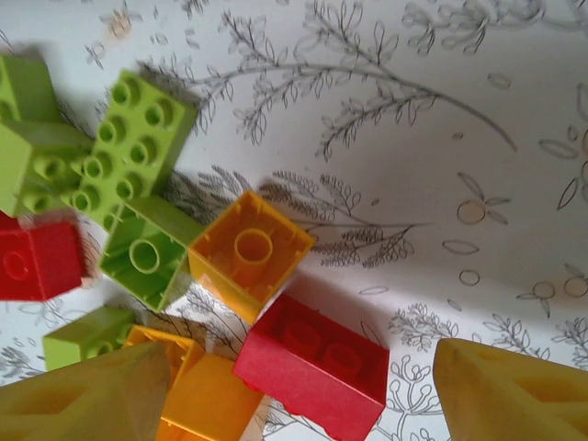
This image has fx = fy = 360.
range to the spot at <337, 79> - 5in
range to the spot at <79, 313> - 7in
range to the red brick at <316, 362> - 4in
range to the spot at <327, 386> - 4in
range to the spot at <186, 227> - 5in
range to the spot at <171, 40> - 5in
